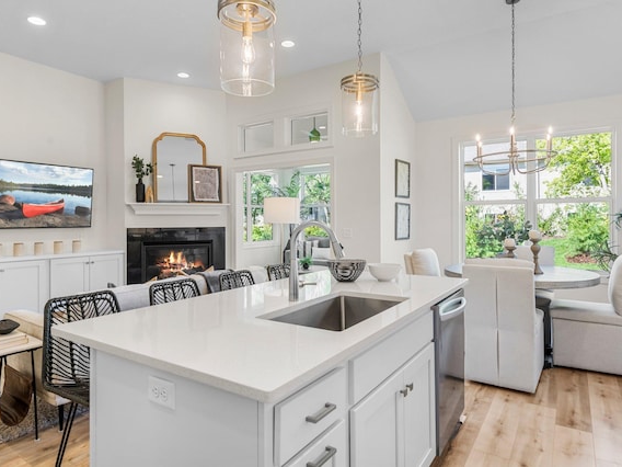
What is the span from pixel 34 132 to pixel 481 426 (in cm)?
576

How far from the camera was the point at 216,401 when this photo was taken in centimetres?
106

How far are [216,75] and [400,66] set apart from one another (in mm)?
2422

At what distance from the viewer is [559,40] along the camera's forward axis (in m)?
4.48

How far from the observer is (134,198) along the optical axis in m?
5.77

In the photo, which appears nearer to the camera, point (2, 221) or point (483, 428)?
point (483, 428)

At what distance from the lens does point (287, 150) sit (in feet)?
18.7

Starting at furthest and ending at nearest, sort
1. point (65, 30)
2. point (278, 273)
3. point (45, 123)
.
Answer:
point (45, 123), point (65, 30), point (278, 273)

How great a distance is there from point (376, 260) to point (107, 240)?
3.77 m

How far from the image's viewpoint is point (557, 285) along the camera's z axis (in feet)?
10.7

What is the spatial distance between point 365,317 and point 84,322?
1.28 meters

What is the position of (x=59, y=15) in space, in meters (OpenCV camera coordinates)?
(-2.46, -2.13, 4.09)

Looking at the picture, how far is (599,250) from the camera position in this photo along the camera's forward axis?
4957mm

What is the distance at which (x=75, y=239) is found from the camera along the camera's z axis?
5619mm

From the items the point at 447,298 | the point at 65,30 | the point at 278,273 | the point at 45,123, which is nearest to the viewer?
the point at 447,298

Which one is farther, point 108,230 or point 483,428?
point 108,230

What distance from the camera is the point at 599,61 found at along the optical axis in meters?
4.61

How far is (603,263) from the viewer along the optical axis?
504cm

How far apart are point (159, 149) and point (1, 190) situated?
1.93m

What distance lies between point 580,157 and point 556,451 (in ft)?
13.4

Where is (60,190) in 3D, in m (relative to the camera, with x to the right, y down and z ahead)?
(-3.20, -0.55, 5.33)

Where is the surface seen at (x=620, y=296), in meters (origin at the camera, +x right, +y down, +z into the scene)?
(2.46, 0.50, 3.36)

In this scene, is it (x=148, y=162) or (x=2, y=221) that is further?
(x=148, y=162)
